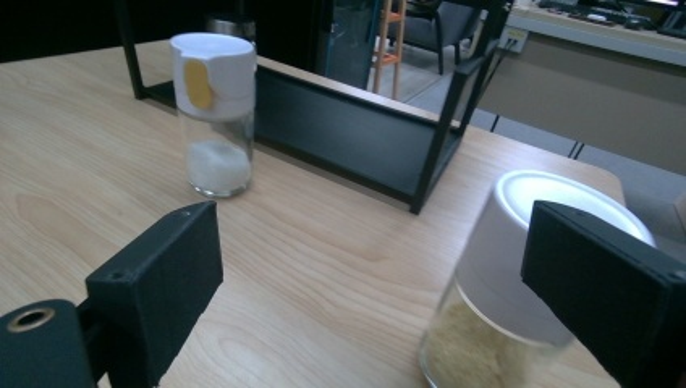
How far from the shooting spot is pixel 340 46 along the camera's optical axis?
1.72 m

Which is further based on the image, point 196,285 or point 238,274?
point 238,274

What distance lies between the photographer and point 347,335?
225mm

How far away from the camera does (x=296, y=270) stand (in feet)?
0.86

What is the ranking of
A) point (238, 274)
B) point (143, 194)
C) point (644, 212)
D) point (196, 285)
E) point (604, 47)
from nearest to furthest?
point (196, 285) → point (238, 274) → point (143, 194) → point (604, 47) → point (644, 212)

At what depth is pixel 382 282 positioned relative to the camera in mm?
265

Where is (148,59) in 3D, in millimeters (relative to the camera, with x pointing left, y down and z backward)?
(324, -228, -585)

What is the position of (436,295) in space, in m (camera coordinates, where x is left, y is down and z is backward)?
(-0.071, 0.075, -0.261)

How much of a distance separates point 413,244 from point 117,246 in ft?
0.76

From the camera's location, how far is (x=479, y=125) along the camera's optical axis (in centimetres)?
214.5

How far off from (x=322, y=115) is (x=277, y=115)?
61 millimetres

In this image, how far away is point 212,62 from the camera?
235 mm

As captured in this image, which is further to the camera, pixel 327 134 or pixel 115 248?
pixel 327 134

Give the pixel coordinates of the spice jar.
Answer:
(518, 274)

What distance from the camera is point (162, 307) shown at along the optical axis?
68 mm

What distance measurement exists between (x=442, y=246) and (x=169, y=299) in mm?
267

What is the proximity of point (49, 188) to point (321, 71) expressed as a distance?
1.47 metres

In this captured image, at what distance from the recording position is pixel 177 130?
0.41m
